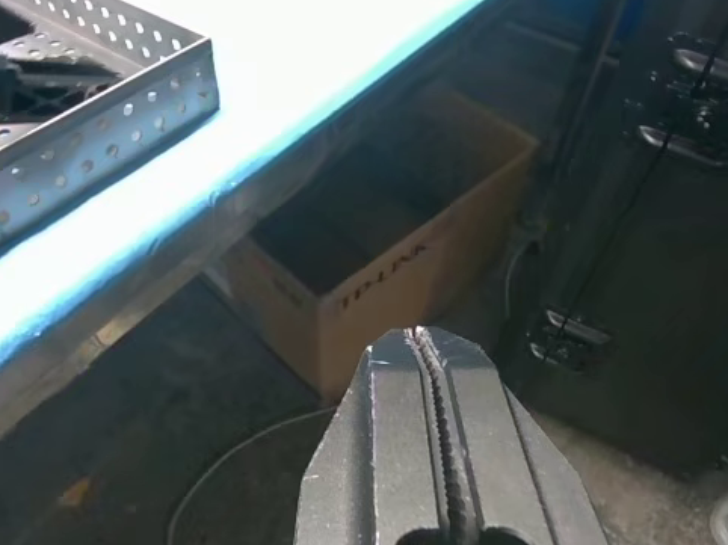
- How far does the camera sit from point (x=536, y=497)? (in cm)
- about 6.6 centimeters
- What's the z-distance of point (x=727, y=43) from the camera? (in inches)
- about 18.8 inches
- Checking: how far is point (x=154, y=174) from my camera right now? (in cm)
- about 29.9 centimeters
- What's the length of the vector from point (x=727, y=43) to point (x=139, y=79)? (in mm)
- about 448 millimeters
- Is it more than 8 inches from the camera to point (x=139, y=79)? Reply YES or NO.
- YES
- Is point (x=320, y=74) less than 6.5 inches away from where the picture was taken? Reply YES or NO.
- NO
